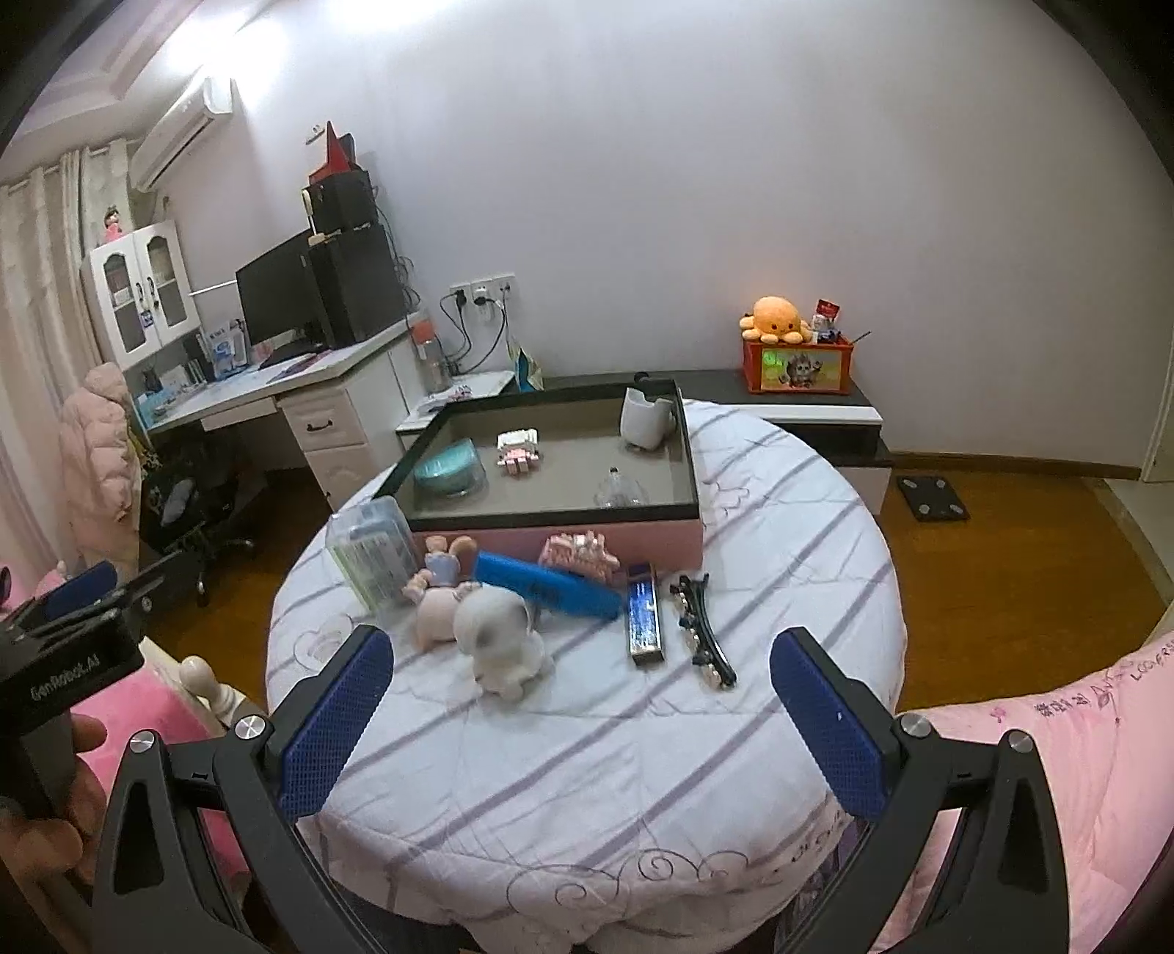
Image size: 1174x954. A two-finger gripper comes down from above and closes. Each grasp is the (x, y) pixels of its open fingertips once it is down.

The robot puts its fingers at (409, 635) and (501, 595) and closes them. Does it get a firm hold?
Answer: No

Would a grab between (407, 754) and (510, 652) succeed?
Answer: No

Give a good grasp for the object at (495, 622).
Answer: [[450, 666], [551, 621]]

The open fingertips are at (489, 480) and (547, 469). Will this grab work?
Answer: No

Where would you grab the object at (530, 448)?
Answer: [[493, 463], [547, 454]]

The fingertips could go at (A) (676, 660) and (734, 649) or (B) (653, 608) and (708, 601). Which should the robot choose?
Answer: A

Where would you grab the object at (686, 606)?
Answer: [[673, 632], [716, 622]]

